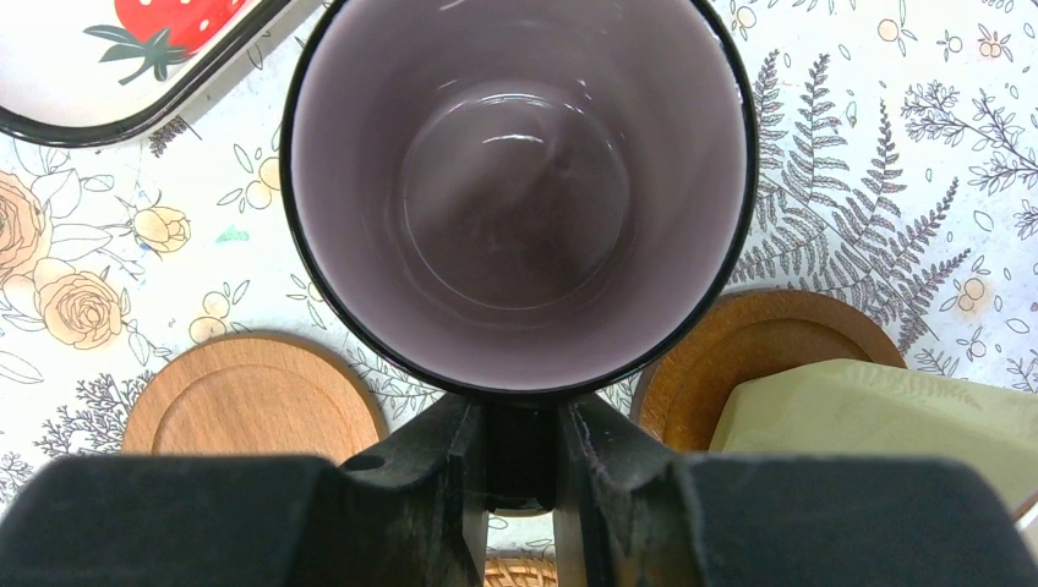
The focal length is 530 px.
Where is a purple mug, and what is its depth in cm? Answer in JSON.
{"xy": [520, 133], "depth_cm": 15.6}
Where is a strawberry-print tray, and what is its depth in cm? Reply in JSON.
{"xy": [105, 60], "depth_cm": 17.4}
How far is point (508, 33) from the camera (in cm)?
12.9
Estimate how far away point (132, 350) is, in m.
0.18
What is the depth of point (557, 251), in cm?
16.0
